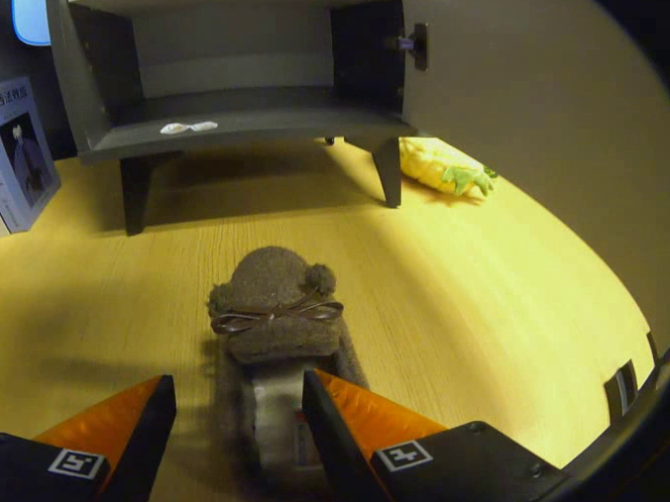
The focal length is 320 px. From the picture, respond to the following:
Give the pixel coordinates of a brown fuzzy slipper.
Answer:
(277,311)

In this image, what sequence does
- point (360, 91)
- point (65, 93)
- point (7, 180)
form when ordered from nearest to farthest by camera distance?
1. point (65, 93)
2. point (7, 180)
3. point (360, 91)

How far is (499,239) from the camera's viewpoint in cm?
42.4

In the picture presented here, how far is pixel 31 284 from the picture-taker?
0.736 ft

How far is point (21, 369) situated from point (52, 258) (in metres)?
0.165

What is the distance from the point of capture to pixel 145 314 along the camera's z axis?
9.43 inches

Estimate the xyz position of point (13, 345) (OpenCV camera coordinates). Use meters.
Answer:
(-0.270, 0.103, 0.167)

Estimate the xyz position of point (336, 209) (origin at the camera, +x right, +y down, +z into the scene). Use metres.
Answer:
(0.003, -0.061, 0.421)

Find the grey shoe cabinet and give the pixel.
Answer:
(228, 53)

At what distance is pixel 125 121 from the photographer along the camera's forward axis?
0.295 m

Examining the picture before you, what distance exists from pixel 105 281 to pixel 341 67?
0.509 metres

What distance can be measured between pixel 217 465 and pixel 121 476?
13.6 centimetres

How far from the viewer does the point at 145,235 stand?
1.055 feet

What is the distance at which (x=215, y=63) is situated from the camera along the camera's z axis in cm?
43.0

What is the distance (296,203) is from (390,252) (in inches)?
5.74

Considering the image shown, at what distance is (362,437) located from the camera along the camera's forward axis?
9.4cm

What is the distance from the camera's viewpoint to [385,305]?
297 millimetres

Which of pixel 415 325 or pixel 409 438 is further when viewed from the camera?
pixel 415 325

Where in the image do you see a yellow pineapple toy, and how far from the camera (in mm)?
(445,165), 451 mm

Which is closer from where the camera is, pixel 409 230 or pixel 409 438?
pixel 409 438
